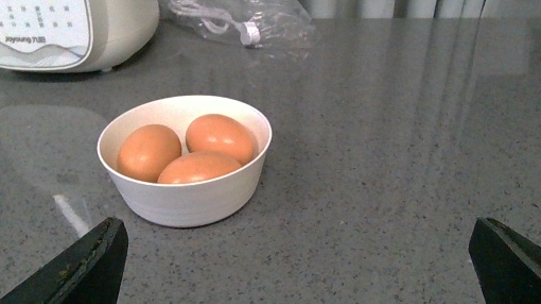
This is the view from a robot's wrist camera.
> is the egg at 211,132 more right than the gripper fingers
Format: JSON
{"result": false}
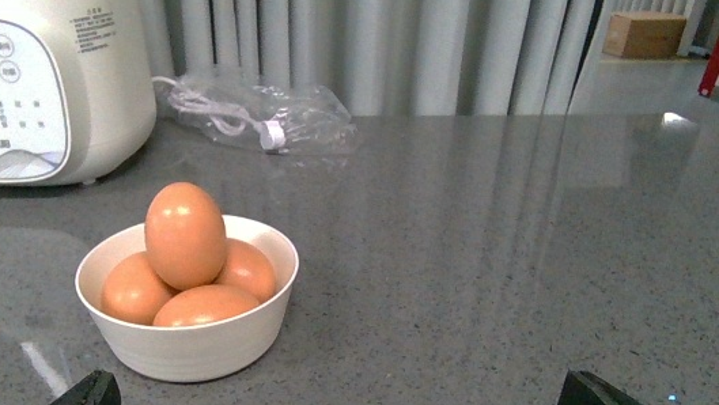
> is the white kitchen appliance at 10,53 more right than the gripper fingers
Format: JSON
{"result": false}
